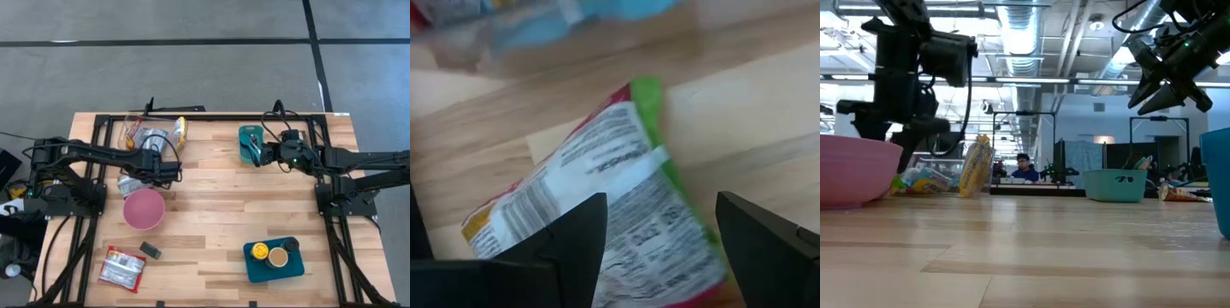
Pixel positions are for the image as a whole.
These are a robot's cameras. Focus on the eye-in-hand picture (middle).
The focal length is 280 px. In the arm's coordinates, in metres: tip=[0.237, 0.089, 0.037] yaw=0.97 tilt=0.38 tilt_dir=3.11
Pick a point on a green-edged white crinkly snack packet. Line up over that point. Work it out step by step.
Green-edged white crinkly snack packet: pixel (614, 215)
Spot straight below the gripper: (668, 201)
Offset right in the image ≈ -0.022 m
Offset up in the image ≈ -0.005 m
Image right, in the arm's axes = (cos(yaw), sin(yaw)) = (cos(0.97), sin(0.97)) = (0.565, 0.825)
Image up, in the arm's axes = (-sin(yaw), cos(yaw)) = (-0.825, 0.565)
Move = offset right × image right + offset up × image up = -0.022 × (0.565, 0.825) + (-0.005) × (-0.825, 0.565) = (-0.008, -0.021) m
Goal = tip + move = (0.237, 0.089) + (-0.008, -0.021) = (0.229, 0.068) m
Distance to move = √((-0.008)² + (-0.021)²) = 0.022 m
Lined up already (within 0.02 m)? 0.022 ≥ 0.02, so no
